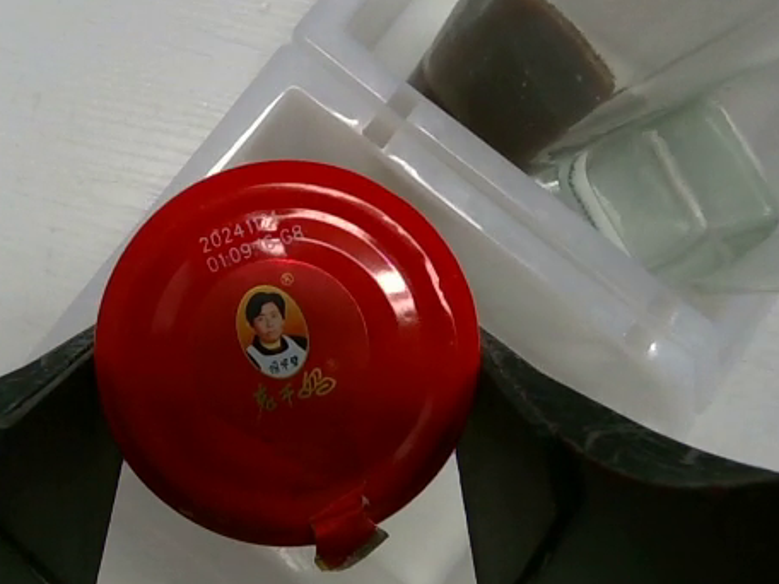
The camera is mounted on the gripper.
Prompt: In this image, is the red-capped jar narrower than 2 inches?
A: Yes B: No
Response: B: No

Prompt: Distance of the red-capped jar from the lens?
A: 4 inches B: 8 inches
Response: A: 4 inches

